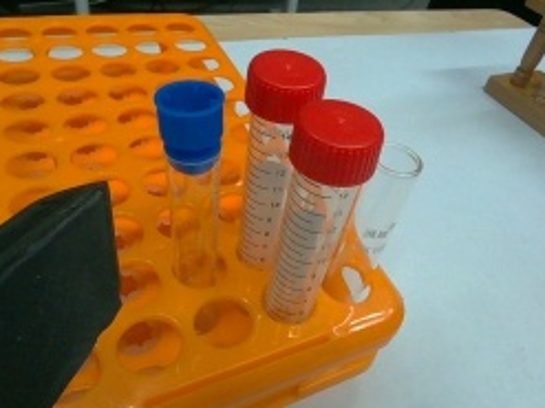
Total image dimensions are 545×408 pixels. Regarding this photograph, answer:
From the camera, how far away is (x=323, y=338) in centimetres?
15.1

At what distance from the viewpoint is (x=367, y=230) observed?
0.472 feet

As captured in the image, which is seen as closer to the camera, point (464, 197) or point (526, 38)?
point (464, 197)

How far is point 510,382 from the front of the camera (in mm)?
202

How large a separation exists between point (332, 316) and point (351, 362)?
0.090 ft

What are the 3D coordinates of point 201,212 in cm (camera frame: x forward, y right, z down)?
(13.8, -2.0, 0.2)

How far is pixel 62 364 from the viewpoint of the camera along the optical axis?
7.4cm

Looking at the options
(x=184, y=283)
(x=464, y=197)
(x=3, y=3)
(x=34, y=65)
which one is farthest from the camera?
(x=3, y=3)

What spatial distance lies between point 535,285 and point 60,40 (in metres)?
0.29

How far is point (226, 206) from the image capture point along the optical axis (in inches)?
7.46

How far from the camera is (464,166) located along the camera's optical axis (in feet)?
1.03

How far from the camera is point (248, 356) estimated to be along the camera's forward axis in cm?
14.4

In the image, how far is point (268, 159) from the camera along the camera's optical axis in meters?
0.14

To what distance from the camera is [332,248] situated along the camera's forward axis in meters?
0.13

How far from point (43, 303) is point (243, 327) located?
0.09 metres

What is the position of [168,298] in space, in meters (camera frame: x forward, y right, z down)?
(0.155, -0.032, 0.030)

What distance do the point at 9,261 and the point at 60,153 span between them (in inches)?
5.71

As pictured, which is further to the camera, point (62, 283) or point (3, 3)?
point (3, 3)

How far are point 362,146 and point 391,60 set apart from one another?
1.134 ft

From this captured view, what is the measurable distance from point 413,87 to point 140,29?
0.715 feet

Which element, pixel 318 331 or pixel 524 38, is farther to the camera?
pixel 524 38

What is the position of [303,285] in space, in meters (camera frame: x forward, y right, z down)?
(0.140, 0.009, 0.024)

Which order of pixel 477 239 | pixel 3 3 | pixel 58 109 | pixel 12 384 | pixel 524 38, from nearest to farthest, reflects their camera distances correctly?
1. pixel 12 384
2. pixel 58 109
3. pixel 477 239
4. pixel 524 38
5. pixel 3 3
